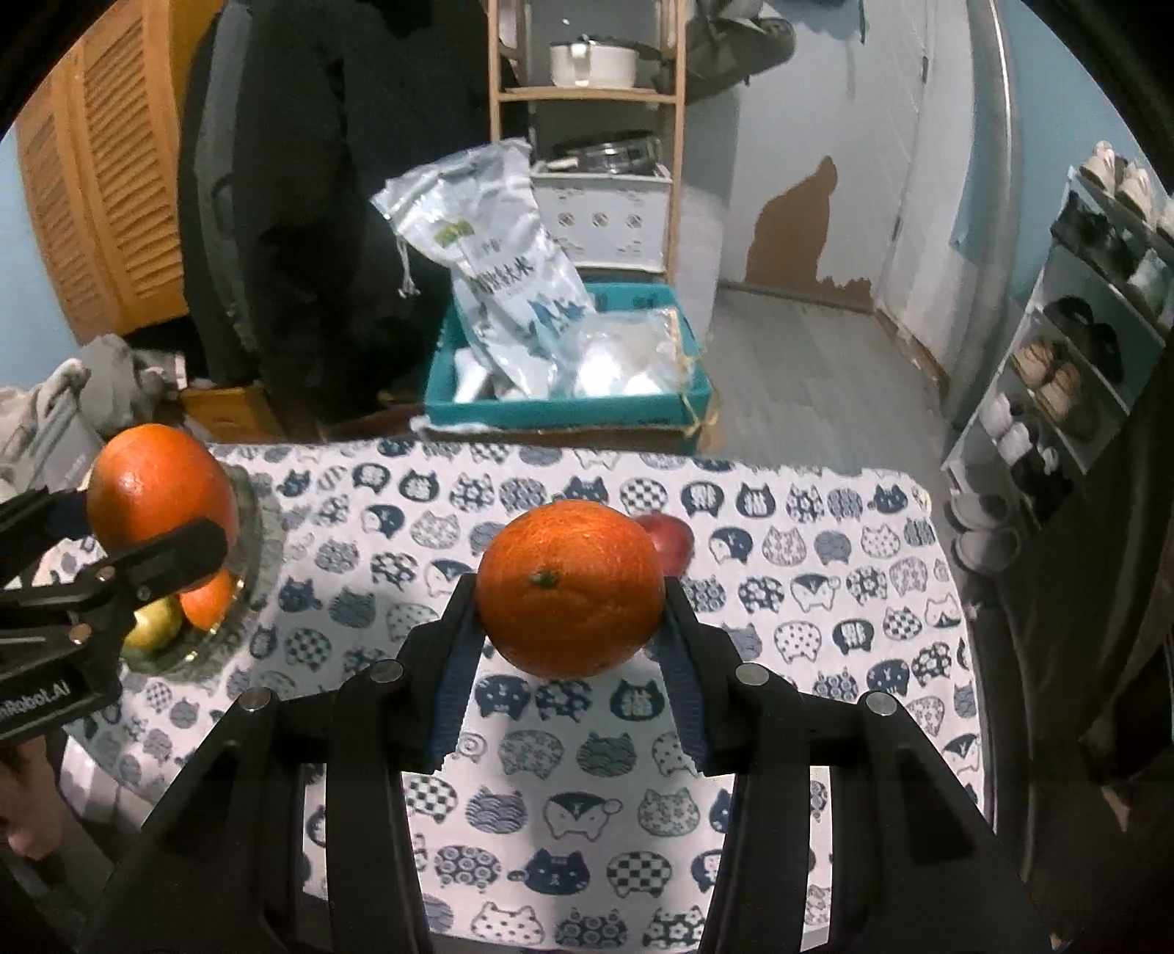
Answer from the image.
Prompt: Set the gripper width for the small orange @ (572,581): how wide is it? Give it in centimetres. Format: JSON
Response: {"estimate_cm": 4.2}

Prompt: What's the depth of the small orange @ (572,581) in this frame? Give it in centimetres. Format: JSON
Response: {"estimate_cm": 8.9}

